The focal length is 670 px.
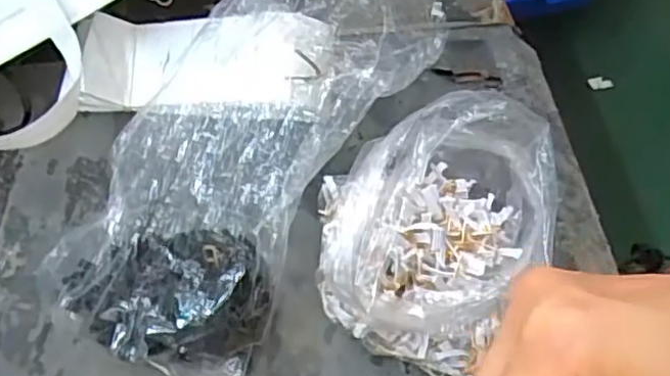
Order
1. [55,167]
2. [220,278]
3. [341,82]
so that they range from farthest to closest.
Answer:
[55,167]
[341,82]
[220,278]

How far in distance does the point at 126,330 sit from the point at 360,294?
0.143m

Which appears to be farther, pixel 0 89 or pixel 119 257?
pixel 0 89

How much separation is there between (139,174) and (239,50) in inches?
5.47

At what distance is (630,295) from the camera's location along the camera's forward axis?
0.687 feet

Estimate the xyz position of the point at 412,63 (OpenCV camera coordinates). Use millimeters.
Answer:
(53, -84, 447)

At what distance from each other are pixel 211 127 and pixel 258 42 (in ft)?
0.393

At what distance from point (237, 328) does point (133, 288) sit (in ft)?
0.215

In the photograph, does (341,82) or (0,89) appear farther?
(0,89)

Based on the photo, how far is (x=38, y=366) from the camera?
17.24 inches

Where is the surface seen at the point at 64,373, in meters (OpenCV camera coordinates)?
(-0.167, 0.114, 0.434)

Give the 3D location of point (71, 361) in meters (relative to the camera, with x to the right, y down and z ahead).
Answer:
(-0.165, 0.108, 0.437)

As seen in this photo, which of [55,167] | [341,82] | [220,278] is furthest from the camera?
[55,167]

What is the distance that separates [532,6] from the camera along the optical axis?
53.94 inches

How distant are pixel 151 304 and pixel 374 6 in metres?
0.225

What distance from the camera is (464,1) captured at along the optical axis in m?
0.564

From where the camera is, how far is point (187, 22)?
1.727 ft

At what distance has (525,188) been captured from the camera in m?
0.414

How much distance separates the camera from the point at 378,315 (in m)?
0.360

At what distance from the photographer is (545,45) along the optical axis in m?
1.504

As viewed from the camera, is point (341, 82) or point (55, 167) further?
point (55, 167)

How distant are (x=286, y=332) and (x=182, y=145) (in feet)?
0.457

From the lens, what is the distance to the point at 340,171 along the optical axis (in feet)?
1.655
